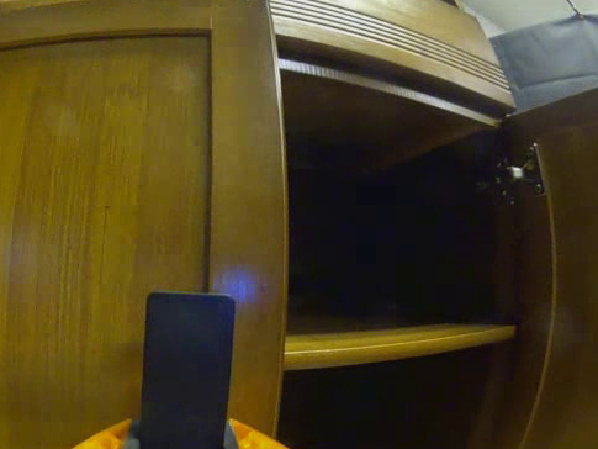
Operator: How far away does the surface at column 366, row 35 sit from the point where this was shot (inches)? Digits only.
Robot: 11.0
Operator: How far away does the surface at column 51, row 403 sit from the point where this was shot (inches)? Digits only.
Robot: 5.1
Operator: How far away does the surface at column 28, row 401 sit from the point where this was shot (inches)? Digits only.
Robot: 5.0
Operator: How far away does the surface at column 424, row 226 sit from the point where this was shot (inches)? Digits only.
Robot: 19.1
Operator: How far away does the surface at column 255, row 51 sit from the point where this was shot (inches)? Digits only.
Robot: 7.2
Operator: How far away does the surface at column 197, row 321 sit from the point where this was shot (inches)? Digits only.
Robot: 4.7
